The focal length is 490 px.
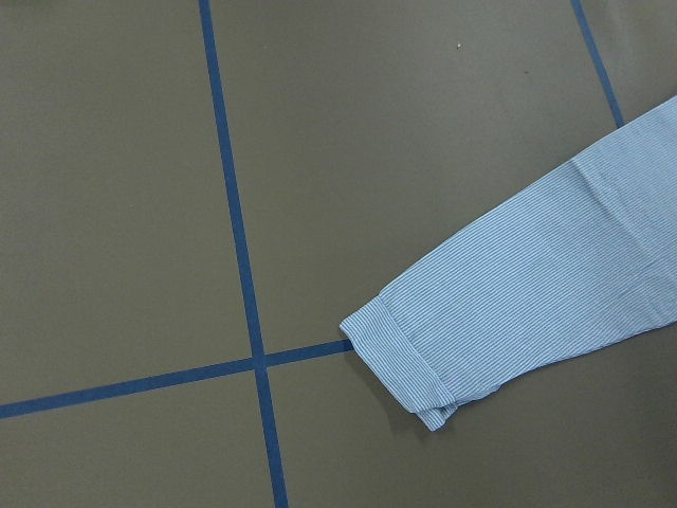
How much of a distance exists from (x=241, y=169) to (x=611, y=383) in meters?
0.382

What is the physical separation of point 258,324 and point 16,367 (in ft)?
0.616

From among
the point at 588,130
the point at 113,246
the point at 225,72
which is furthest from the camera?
the point at 588,130

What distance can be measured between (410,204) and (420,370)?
0.495ft

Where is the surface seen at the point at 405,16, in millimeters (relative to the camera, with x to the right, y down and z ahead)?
(69, -250, 510)

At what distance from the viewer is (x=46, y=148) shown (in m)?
0.426

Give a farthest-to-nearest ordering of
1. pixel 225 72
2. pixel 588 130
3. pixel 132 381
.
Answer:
pixel 588 130 → pixel 225 72 → pixel 132 381

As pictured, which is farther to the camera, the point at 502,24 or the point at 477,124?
the point at 502,24

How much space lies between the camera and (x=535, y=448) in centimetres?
41.4

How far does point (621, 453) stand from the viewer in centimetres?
42.2

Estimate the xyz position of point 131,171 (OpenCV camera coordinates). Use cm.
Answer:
(-18.2, -7.4, 43.1)

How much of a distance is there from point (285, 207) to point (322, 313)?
10.0 centimetres

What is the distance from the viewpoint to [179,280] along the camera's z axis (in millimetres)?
412

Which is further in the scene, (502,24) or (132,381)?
(502,24)

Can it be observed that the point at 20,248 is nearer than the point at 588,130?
Yes

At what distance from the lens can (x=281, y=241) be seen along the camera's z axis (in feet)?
1.417

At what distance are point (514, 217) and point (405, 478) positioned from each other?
0.830ft

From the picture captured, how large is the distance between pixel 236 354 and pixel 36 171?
233 mm

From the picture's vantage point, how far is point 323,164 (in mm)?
456

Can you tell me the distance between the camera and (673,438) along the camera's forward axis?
431 mm

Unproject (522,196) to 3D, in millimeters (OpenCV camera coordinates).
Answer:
(175, -58, 472)

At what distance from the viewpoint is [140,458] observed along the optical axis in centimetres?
37.4

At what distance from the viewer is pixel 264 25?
486 mm
